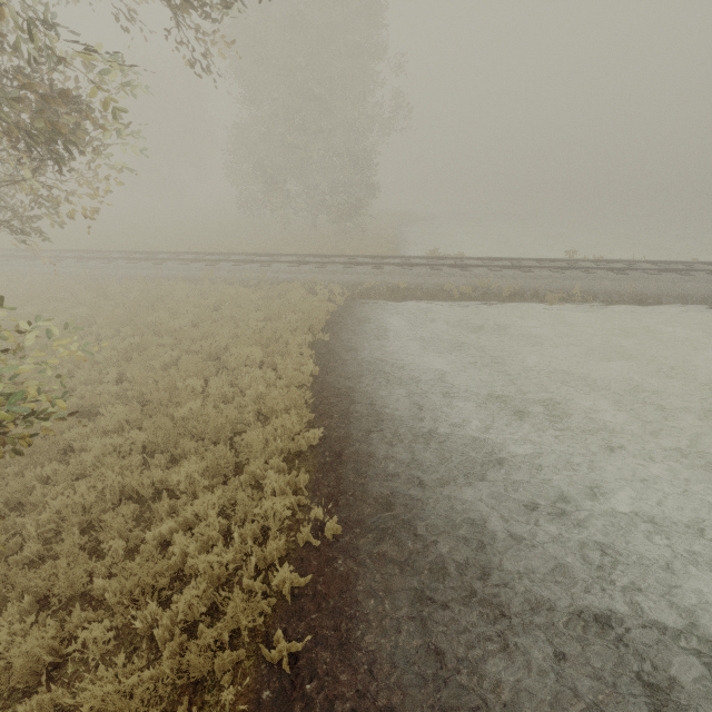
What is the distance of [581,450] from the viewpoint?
758 centimetres

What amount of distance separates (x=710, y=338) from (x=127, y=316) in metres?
21.5

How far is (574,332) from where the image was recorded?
13312 millimetres

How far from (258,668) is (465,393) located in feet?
23.3

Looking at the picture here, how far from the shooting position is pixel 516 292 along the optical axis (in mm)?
15484

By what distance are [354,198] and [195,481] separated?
23.9 metres

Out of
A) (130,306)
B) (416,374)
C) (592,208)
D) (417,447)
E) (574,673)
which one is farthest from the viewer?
(592,208)

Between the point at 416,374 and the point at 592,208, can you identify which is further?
the point at 592,208

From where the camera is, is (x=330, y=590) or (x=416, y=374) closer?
(x=330, y=590)

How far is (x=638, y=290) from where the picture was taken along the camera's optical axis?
1533cm

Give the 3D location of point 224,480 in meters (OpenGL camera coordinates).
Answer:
(-2.38, -2.24, -6.42)

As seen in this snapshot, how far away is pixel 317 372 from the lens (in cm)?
984

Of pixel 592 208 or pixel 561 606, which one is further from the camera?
pixel 592 208

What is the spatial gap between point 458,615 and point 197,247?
23420 mm

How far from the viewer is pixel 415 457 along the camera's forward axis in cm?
718

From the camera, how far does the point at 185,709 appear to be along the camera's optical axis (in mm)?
3748

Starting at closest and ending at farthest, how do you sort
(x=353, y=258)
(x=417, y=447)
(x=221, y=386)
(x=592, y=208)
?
1. (x=417, y=447)
2. (x=221, y=386)
3. (x=353, y=258)
4. (x=592, y=208)

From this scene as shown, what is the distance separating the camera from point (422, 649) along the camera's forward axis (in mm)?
4332

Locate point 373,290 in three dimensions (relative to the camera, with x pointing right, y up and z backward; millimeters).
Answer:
(763, 2881, -15758)

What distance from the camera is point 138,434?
6.91m

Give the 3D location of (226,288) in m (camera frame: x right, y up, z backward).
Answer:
(-5.43, 2.82, -14.91)

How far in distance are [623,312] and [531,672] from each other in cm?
1509
